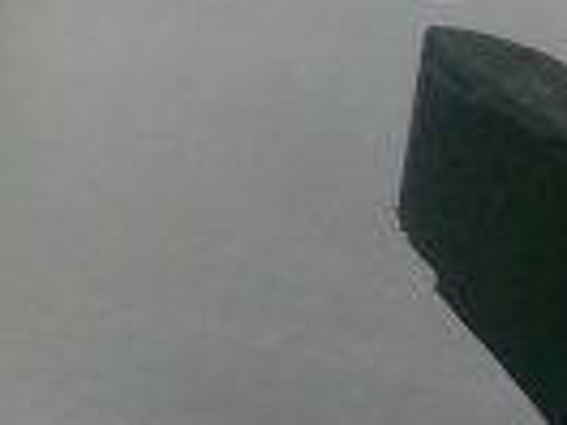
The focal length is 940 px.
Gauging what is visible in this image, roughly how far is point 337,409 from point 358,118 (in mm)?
52

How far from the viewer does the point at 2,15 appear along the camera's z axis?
0.177m

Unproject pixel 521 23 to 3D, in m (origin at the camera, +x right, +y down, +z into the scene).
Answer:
(0.043, -0.036, 0.186)

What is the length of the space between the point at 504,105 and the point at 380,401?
74 mm

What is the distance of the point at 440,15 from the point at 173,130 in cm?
5.6

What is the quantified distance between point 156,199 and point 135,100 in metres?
0.021

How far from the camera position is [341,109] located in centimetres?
17.4

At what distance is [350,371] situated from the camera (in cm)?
15.4

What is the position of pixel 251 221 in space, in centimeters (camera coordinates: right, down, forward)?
(-0.6, 0.1, 16.3)

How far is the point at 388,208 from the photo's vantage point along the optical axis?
167 millimetres

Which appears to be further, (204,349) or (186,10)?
(186,10)

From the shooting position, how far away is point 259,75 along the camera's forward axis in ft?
0.577

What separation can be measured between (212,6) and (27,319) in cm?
7.1

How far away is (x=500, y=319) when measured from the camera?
0.091 meters

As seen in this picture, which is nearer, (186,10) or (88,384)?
(88,384)

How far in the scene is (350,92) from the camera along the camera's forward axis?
176mm

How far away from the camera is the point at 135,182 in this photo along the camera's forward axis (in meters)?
0.164

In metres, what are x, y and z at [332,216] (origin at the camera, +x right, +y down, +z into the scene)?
(0.007, 0.000, 0.165)

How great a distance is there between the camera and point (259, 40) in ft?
0.588

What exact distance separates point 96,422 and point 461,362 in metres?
0.056
